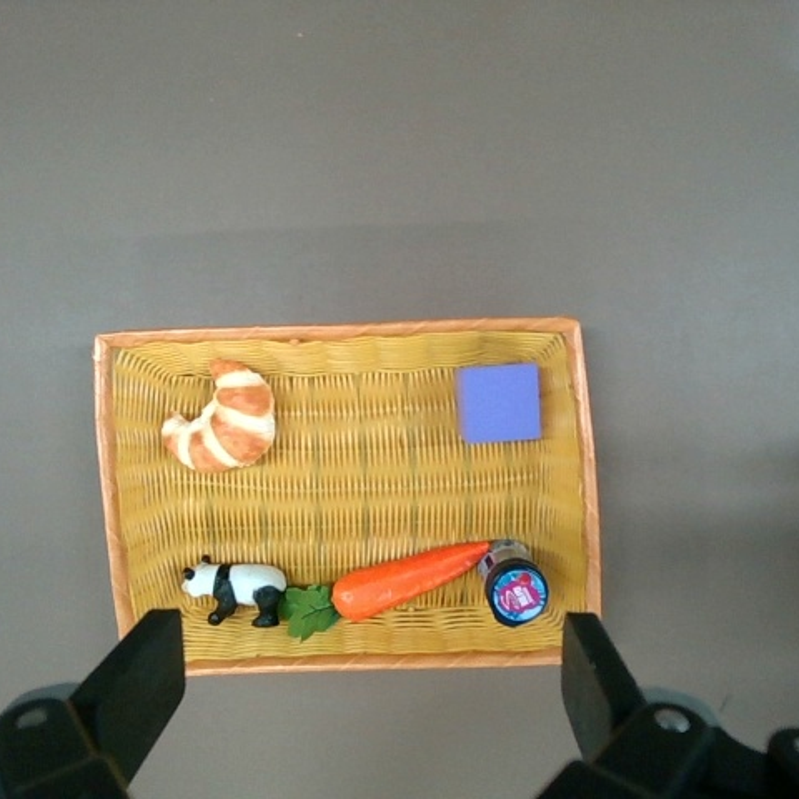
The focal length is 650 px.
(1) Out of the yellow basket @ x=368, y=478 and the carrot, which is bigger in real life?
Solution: The yellow basket
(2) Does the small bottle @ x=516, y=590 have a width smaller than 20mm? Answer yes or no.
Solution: No
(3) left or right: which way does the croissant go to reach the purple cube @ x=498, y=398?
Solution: Right
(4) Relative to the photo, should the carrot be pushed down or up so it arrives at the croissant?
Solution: Up
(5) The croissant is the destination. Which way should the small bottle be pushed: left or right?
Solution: Left
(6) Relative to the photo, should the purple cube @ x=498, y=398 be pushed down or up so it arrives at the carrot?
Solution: Down
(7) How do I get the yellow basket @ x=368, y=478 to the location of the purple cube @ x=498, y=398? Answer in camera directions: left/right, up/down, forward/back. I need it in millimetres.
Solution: 108mm to the right; 71mm up; 64mm back
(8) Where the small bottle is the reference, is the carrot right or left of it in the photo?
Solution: Left
